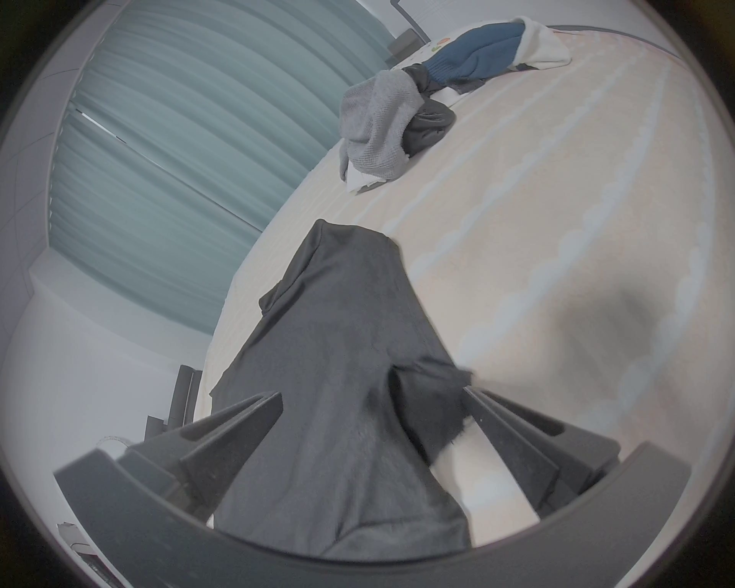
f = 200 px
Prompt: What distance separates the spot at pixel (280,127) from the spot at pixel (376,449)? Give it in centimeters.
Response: About 158.0 centimeters, straight-line.

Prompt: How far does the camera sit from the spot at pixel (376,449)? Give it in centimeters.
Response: It's roughly 11.0 centimeters from the lens.

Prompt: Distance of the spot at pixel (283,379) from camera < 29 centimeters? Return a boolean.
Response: True

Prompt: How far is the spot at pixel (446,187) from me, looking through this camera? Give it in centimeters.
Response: 17.9 centimeters or so.

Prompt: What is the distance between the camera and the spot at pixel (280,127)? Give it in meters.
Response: About 0.989 meters from the camera.

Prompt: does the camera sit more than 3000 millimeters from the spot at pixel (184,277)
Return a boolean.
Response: False

